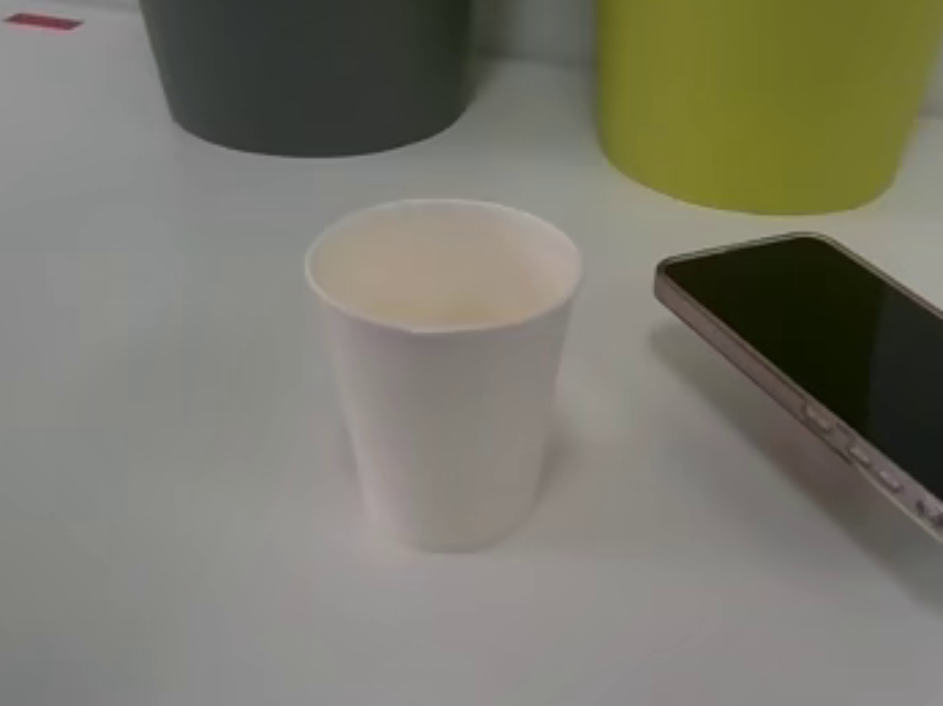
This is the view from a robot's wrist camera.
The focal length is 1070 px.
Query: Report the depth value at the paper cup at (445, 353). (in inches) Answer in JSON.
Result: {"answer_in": 10.1}
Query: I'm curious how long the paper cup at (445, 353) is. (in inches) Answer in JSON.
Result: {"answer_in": 3.8}
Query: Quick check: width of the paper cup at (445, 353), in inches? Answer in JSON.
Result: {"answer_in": 2.4}
